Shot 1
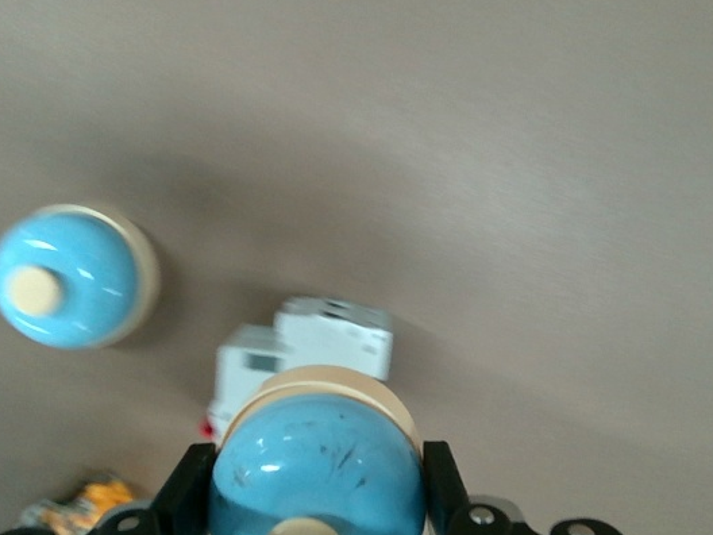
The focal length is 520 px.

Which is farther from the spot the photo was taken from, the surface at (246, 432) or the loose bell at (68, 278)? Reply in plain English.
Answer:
That's the loose bell at (68, 278).
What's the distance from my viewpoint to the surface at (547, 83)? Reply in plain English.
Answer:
Approximately 0.222 metres.
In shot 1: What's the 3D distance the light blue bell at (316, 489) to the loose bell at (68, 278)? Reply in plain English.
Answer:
About 0.140 metres.
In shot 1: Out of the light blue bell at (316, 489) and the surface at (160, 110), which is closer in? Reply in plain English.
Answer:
The light blue bell at (316, 489) is nearer.
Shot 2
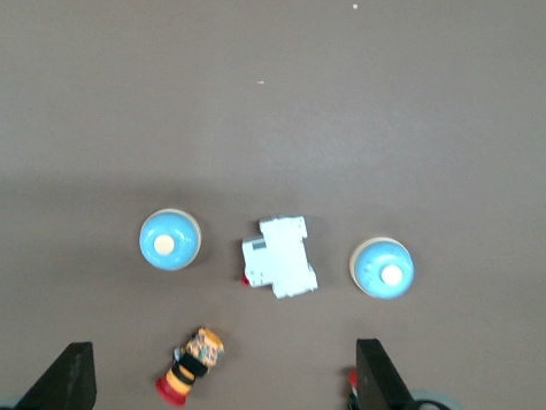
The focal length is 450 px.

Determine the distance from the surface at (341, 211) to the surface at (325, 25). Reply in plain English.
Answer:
Looks like 0.198 metres.
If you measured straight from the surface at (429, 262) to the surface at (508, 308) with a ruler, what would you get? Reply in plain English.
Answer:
About 0.102 metres.
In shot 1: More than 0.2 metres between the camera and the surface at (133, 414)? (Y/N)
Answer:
Y
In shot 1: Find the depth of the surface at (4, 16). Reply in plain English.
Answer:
About 0.224 metres from the camera.
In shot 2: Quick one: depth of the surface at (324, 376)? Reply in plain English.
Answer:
Looks like 0.495 metres.
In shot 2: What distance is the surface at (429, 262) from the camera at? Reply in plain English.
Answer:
The depth is 0.489 metres.
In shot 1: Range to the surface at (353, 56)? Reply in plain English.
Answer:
0.222 metres from the camera.
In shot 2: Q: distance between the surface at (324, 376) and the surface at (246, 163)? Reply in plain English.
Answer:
It comes to 0.247 metres.
